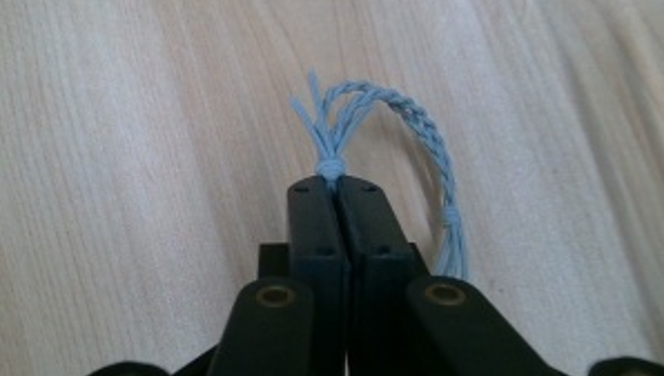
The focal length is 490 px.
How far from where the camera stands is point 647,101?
5.81 inches

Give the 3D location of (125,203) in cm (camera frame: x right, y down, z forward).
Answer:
(-5.9, 0.4, 13.4)

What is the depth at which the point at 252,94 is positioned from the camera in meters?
0.139

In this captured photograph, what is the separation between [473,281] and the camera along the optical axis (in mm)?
139

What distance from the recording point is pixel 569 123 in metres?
0.145

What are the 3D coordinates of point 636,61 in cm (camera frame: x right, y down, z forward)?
(8.8, -3.7, 14.8)

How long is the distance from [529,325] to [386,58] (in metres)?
0.086

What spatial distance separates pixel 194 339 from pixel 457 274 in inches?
2.96

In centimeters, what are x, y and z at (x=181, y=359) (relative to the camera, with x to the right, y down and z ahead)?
(-4.2, 4.8, 13.2)

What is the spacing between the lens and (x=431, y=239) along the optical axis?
0.139m

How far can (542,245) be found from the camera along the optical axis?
142 mm

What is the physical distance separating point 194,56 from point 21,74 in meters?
0.051

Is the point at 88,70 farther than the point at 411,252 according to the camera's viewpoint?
Yes

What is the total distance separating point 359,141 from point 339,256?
6.4cm

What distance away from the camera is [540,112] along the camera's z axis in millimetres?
145

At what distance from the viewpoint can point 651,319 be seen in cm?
14.3

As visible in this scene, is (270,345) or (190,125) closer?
(270,345)

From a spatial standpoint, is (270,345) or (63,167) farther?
(63,167)

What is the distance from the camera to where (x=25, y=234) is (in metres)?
0.131

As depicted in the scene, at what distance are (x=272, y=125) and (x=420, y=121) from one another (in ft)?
0.137

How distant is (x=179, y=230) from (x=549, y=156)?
0.108m
